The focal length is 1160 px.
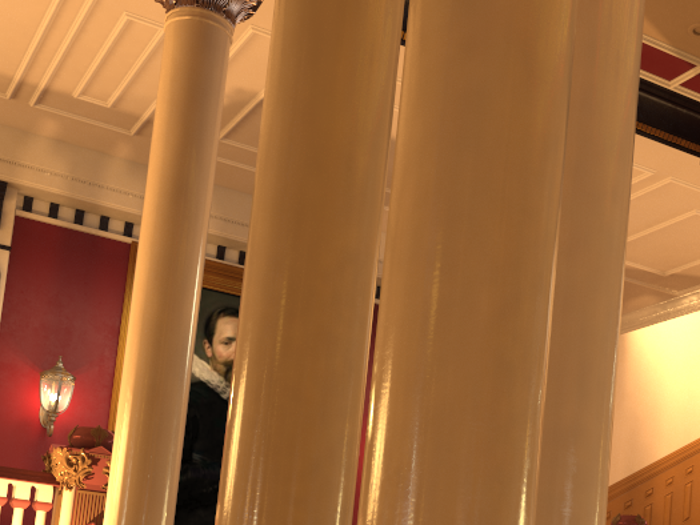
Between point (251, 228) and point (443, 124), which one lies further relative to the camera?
point (251, 228)

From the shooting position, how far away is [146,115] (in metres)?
10.2

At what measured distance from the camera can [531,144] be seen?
2.32 m

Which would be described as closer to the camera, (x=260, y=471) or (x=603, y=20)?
(x=260, y=471)

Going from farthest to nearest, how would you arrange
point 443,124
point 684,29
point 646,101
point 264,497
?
point 646,101 → point 684,29 → point 264,497 → point 443,124

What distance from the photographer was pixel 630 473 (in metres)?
13.7

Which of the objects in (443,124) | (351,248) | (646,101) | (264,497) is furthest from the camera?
(646,101)

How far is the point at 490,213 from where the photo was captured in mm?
2256

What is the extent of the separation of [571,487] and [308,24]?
1.42 metres

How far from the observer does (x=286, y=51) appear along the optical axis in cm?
324

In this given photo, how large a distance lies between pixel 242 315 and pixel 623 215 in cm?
121

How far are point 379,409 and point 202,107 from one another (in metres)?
4.54

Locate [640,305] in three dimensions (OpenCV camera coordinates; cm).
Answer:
(340, 48, 1360)

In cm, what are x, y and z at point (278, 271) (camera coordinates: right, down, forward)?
(-18, 3, 302)

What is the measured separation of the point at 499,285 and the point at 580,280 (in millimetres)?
1224

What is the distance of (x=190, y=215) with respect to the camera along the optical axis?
637cm

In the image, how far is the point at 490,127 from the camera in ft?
7.58

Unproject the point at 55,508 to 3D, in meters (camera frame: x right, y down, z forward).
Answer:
(-1.80, 1.50, 7.13)

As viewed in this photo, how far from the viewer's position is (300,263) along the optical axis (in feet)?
9.87

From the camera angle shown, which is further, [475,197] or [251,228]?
[251,228]

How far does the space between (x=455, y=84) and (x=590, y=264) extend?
3.95 ft

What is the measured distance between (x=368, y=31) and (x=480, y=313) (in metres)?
1.26

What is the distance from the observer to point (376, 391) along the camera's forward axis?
7.40 feet
